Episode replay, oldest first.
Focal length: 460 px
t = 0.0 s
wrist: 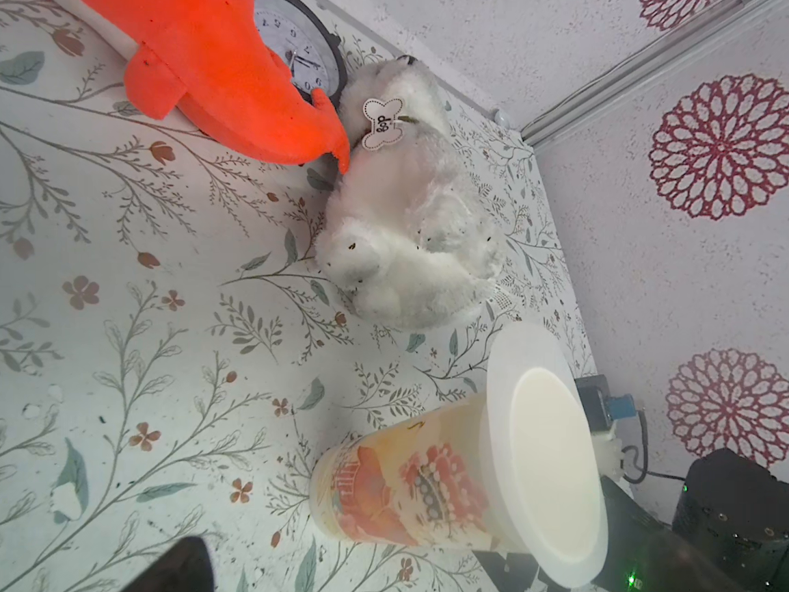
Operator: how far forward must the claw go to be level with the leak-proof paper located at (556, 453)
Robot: 11.4 centimetres
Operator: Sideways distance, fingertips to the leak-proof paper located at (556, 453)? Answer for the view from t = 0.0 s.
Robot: right by 5.9 centimetres
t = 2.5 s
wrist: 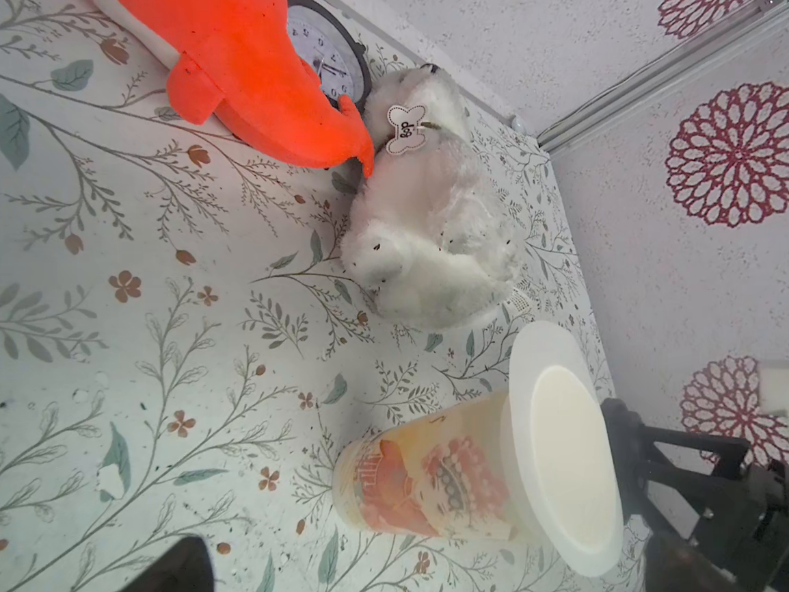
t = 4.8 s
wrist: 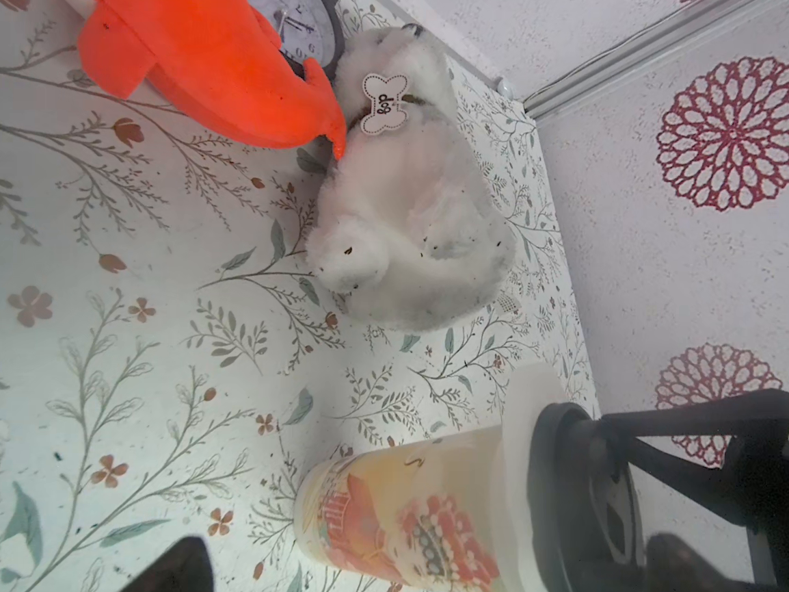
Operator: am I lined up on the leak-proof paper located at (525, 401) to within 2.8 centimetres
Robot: nope
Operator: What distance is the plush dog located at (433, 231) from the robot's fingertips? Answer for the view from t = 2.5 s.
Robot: 24.8 centimetres
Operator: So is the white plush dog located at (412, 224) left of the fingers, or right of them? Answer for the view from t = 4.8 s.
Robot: left
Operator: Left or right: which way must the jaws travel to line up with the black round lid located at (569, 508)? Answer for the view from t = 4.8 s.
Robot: right
